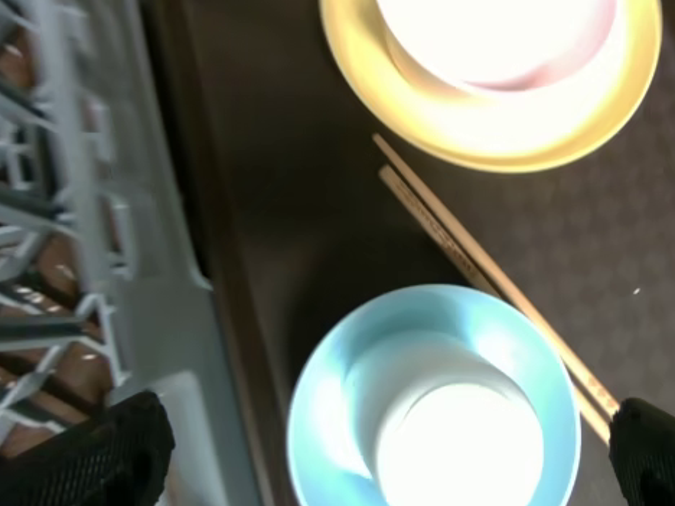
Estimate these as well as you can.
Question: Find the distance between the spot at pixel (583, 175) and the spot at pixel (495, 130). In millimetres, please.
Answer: 57 mm

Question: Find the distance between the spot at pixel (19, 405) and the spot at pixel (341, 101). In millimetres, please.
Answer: 210 mm

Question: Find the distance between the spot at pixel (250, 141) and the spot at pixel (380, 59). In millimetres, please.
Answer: 81 mm

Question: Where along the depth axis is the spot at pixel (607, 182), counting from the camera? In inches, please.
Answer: 9.8 in

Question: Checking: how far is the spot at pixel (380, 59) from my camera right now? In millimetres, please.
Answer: 248 mm

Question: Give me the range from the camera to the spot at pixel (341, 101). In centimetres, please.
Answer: 25.4 cm

